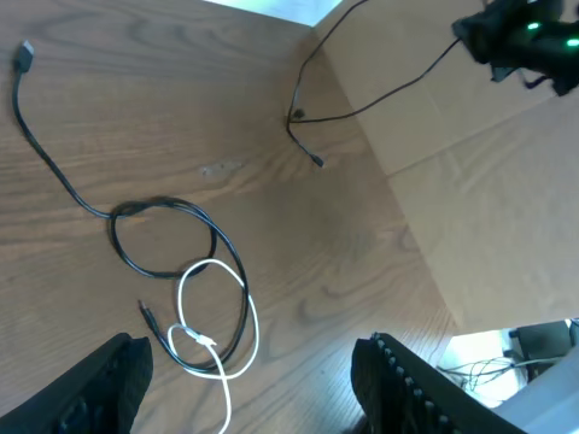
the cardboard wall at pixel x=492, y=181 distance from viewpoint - 83.5 cm.
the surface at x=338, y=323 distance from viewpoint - 62.8 cm.
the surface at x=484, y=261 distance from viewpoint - 88.1 cm.
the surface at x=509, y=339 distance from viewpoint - 346.2 cm.
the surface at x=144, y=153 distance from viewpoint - 46.6 cm.
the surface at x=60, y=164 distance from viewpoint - 38.4 cm.
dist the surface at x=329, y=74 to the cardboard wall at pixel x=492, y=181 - 42.7 cm.
